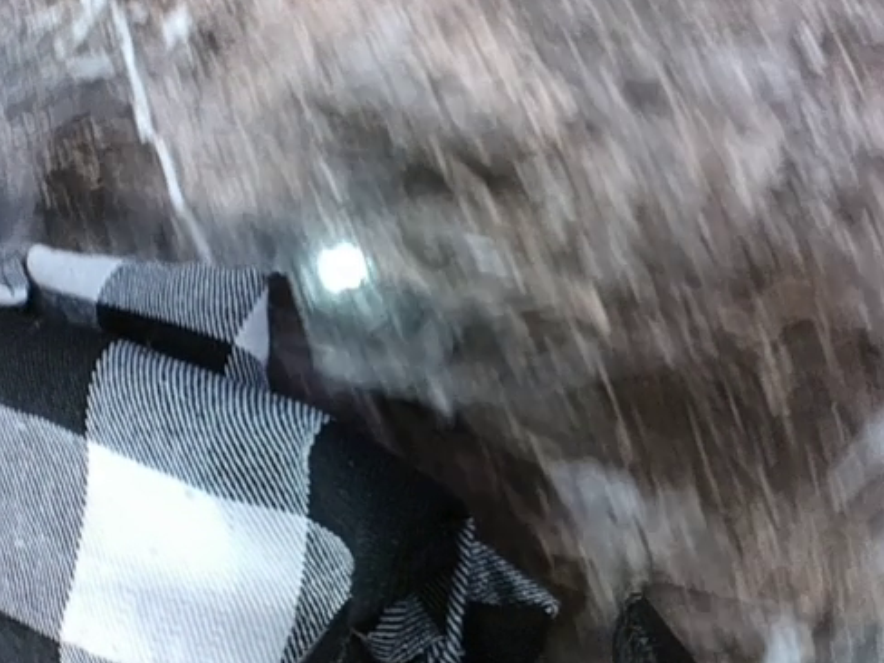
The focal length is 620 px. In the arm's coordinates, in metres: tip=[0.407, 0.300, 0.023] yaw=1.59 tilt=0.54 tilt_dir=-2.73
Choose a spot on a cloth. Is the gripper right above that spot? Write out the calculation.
Cloth: pixel (174, 557)
Going straight down, the gripper lands at: (496, 624)
Gap right in the image ≈ -0.046 m
Gap up in the image ≈ 0.013 m
Image right, in the arm's axes = (cos(yaw), sin(yaw)) = (cos(1.59), sin(1.59)) = (-0.019, 1.000)
Image up, in the arm's axes = (-sin(yaw), cos(yaw)) = (-1.000, -0.019)
Move = gap right * image right + gap up * image up = -0.046 * (-0.019, 1.000) + 0.013 * (-1.000, -0.019) = (-0.012, -0.046) m
Target = tip + move = (0.407, 0.300) + (-0.012, -0.046) = (0.395, 0.254) m
Length of the move = sqrt((-0.012)^2 + (-0.046)^2) = 0.048 m
Lined up (within 0.02 m)? 0.048 >= 0.02, so no
